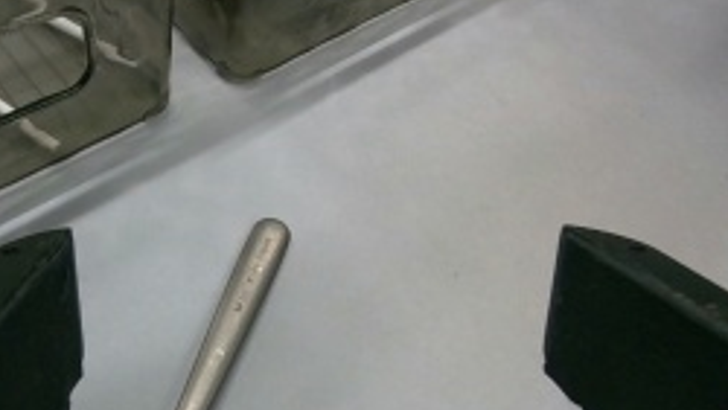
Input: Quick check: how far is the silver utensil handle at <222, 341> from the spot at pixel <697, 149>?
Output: Around 22.3 centimetres.
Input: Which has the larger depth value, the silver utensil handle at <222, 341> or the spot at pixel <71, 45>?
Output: The spot at pixel <71, 45>.
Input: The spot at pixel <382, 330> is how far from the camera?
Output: Around 20.2 centimetres.
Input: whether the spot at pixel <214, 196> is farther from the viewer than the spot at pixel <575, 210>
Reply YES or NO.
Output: NO.
